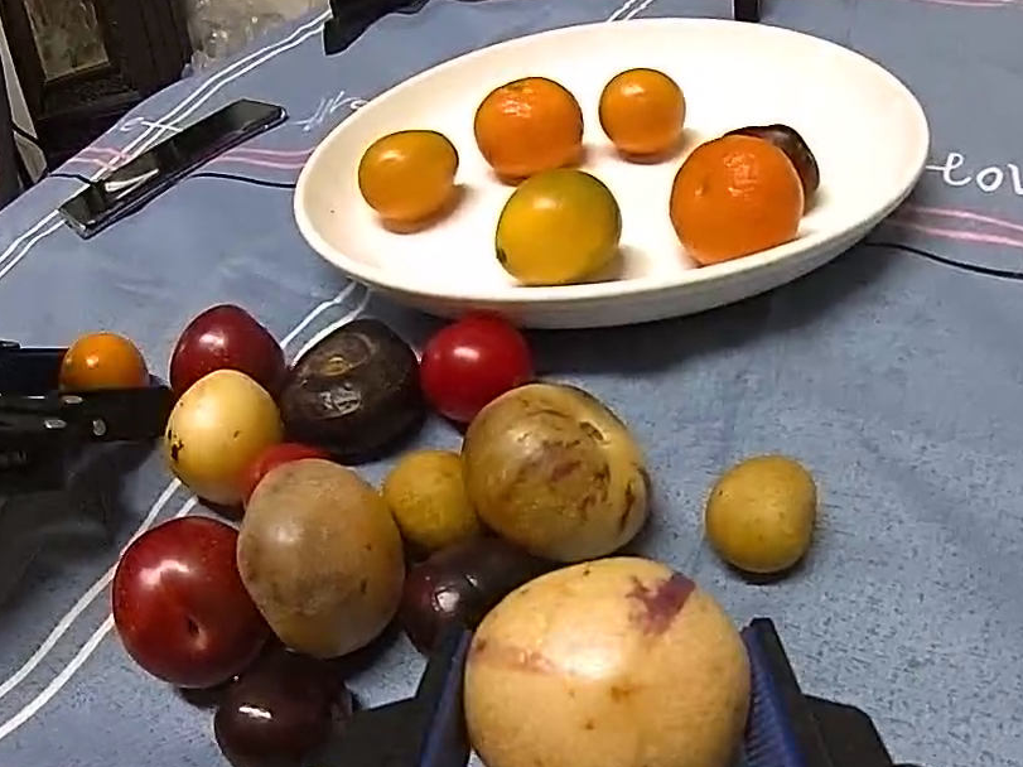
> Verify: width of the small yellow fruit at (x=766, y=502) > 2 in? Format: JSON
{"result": false}
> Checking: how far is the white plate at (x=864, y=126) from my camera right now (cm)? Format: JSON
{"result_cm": 29.4}
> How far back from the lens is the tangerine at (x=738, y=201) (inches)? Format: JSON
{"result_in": 8.9}
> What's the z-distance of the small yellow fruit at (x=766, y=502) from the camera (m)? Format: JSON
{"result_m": 0.168}
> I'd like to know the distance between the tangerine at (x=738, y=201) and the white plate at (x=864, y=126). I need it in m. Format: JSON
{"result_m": 0.111}
